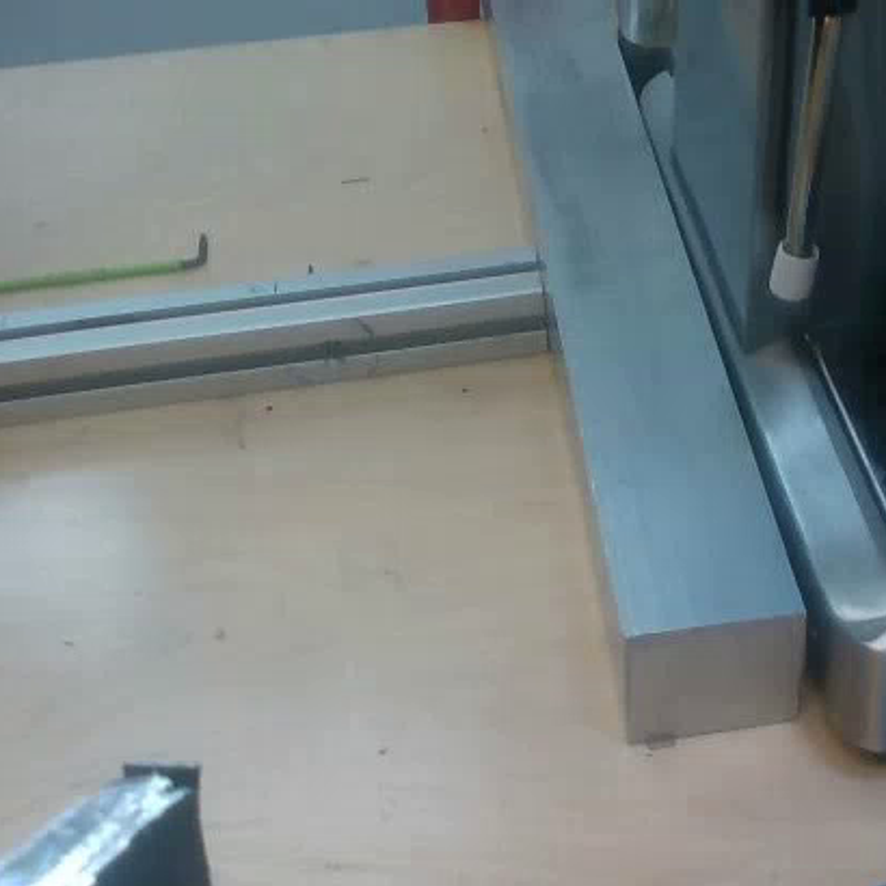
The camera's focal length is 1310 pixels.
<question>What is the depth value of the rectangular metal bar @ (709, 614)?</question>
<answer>about 35.4 centimetres</answer>
